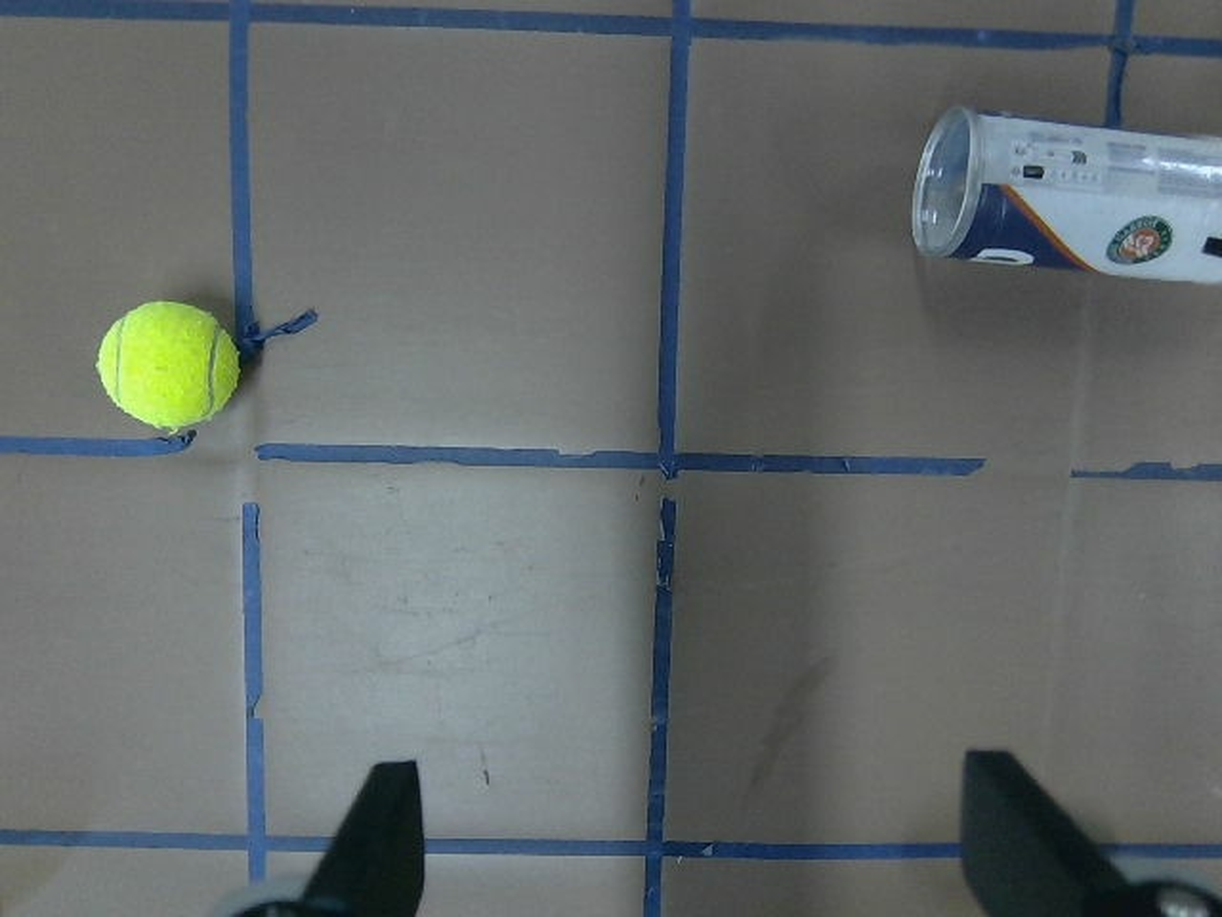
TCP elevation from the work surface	13.9 inches
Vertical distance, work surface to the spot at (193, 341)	1.9 inches
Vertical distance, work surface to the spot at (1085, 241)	2.5 inches
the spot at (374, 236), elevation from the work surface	0.0 inches
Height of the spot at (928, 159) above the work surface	0.6 inches
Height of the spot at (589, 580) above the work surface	0.0 inches
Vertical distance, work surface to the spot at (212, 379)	1.7 inches
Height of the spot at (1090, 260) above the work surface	2.1 inches
